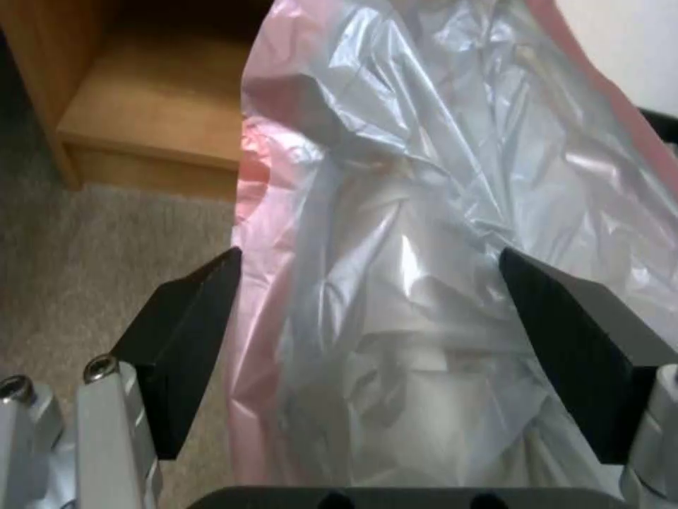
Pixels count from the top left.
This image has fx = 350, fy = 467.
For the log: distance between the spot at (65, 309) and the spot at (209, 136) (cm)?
20.5 cm
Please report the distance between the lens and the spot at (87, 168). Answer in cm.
40.3 cm
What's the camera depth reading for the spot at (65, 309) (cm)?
35.1 cm
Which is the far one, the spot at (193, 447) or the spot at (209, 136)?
the spot at (209, 136)
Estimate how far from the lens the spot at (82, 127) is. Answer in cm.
37.3 cm
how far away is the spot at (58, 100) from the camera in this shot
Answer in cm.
36.2 cm
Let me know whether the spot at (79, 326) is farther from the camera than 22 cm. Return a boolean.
true
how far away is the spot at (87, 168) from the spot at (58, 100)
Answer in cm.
6.3 cm
